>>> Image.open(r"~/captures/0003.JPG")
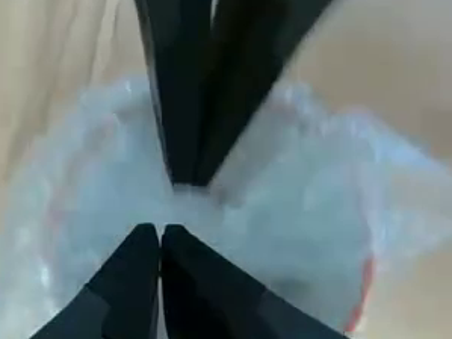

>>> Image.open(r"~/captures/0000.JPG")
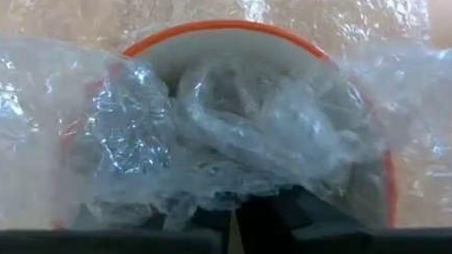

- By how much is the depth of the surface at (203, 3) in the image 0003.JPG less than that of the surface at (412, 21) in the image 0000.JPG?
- 11 centimetres
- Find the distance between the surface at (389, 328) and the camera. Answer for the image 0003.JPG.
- 23 centimetres
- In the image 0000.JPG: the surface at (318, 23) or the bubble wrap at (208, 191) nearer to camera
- the bubble wrap at (208, 191)
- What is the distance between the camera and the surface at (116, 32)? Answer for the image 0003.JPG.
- 23 centimetres
